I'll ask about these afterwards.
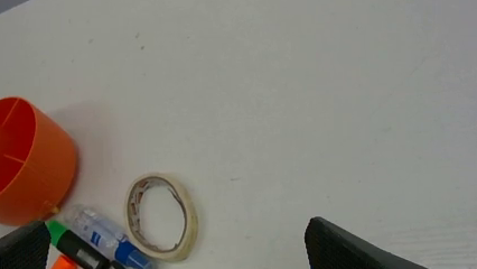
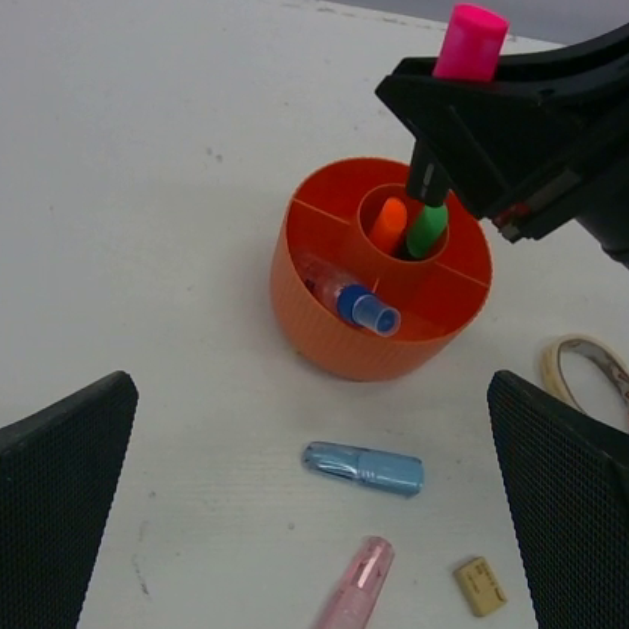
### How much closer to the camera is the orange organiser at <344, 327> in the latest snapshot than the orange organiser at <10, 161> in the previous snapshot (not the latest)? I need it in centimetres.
15.3 cm

